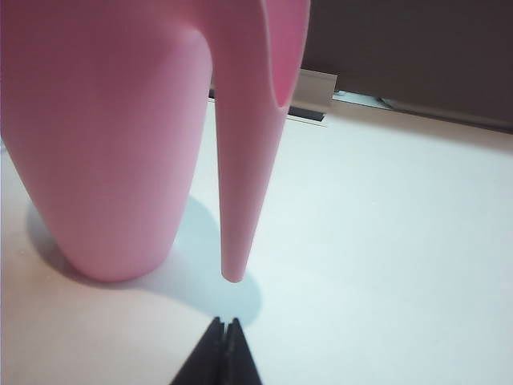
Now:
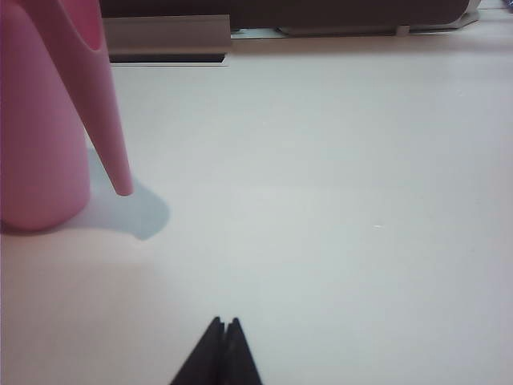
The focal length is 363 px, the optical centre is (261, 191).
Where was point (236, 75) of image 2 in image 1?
[337, 140]
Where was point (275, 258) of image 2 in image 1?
out of view
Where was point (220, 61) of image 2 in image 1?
[320, 120]
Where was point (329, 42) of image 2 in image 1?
[437, 125]
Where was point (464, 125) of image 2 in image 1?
out of view
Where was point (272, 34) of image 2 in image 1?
[373, 103]
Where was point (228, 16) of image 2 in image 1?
[336, 76]
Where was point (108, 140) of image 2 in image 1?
[244, 216]
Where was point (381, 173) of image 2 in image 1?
out of view
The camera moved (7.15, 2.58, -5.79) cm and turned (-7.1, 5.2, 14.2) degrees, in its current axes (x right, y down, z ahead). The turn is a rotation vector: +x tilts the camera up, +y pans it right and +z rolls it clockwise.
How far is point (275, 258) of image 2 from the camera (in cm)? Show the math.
Same point in image 1: out of view, so can't triangulate
Depth by eye ≈ 26.9 cm
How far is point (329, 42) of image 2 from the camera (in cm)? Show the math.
Same point in image 1: (437, 125)
Lens distortion: small
Without the rotation = (437, 125) rotated by (7.1, -5.2, -14.2) degrees = (377, 43)
Parallax in x = 377 - 329 = 48 px
Pixels from centre = 377 - 261 = 116 px
Depth = (focal length · move right - pixels from centre · move ahead) / parallax = (363 · 7.15 - 116 · (-5.79)) / 48 = (2595.45 - (-671.64)) / 48 = 3267.09 / 48 = 68.1 cm
